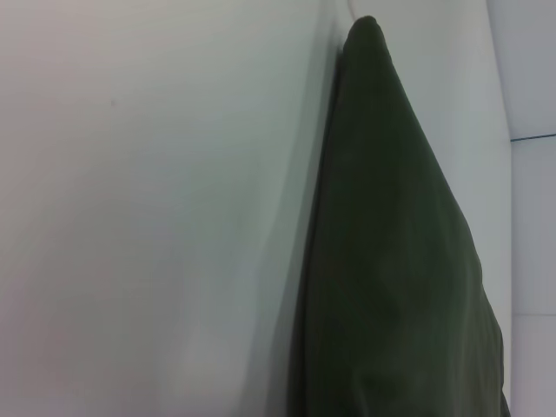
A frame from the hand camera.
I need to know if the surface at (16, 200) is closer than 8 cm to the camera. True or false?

false

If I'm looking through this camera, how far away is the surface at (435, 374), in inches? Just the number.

8.5

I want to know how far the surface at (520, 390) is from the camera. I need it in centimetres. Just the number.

80.9

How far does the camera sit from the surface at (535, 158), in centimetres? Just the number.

102.6

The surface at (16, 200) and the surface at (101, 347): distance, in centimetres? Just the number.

3.9

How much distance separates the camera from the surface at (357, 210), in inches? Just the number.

8.7

